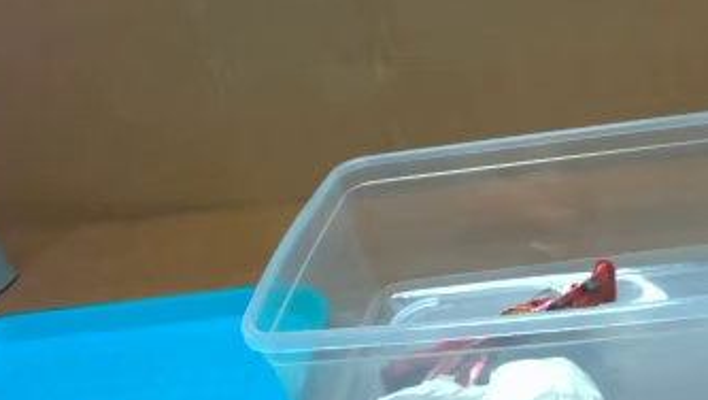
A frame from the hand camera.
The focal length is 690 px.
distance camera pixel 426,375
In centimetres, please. roughly 28.1 cm
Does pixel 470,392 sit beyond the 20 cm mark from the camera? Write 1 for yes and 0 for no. 1
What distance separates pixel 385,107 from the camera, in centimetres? roughly 62.9 cm
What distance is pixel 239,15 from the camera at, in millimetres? roughly 624 mm
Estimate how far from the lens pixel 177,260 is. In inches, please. roughly 25.0 in
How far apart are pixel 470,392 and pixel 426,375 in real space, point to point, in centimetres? roughly 2.1 cm
